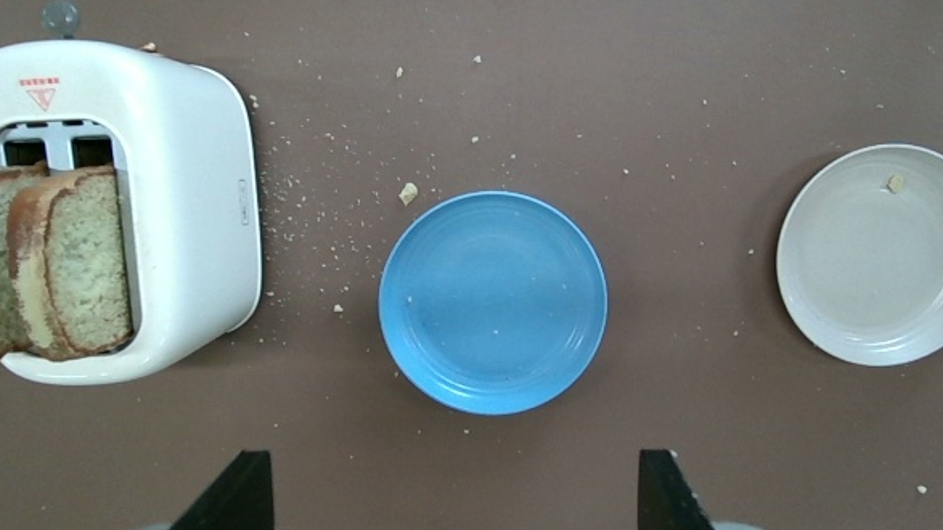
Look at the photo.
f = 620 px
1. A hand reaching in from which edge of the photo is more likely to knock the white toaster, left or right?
left
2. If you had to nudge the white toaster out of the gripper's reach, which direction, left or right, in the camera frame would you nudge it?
left
